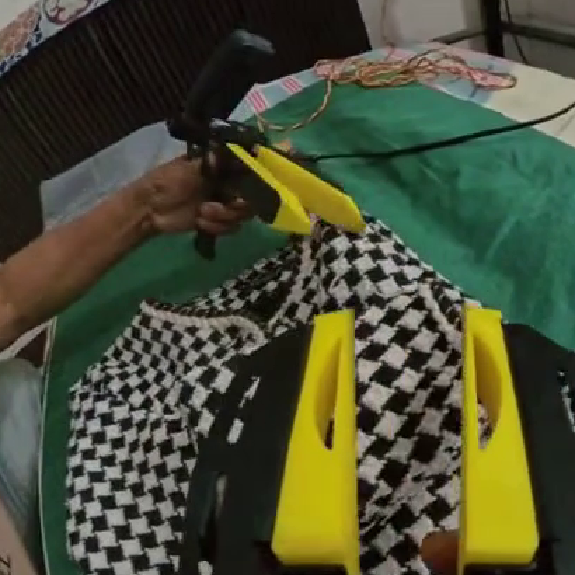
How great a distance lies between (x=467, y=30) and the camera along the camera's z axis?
123.2 centimetres

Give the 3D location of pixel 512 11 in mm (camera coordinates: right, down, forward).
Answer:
(714, -1025, 1061)

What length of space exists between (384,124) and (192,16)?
0.739 meters

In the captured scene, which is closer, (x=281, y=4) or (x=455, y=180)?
(x=455, y=180)

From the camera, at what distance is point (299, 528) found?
62mm

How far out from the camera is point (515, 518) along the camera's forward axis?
0.052 metres

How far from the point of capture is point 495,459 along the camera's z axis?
0.206 ft

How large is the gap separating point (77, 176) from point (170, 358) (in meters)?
0.648

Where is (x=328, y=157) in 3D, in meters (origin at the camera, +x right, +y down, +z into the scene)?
(0.062, -0.218, 0.648)

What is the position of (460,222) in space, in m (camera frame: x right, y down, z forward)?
(0.195, -0.079, 0.418)

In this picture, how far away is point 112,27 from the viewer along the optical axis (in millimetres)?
938

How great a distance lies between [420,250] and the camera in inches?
16.58

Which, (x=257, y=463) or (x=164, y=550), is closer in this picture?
(x=257, y=463)

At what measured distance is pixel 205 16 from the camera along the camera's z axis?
98.1cm

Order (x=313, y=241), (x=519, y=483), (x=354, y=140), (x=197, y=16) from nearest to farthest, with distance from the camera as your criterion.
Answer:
(x=519, y=483) < (x=313, y=241) < (x=354, y=140) < (x=197, y=16)

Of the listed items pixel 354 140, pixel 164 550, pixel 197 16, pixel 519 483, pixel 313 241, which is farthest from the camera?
pixel 197 16

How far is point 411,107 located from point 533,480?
27.62 inches

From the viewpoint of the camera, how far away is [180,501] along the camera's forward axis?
0.314 m

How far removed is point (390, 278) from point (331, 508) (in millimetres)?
287

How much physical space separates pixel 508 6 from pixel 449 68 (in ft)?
2.530

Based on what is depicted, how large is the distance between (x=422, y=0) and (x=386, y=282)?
1.357 metres

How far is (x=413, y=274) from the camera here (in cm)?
33.5

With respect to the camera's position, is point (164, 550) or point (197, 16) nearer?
point (164, 550)
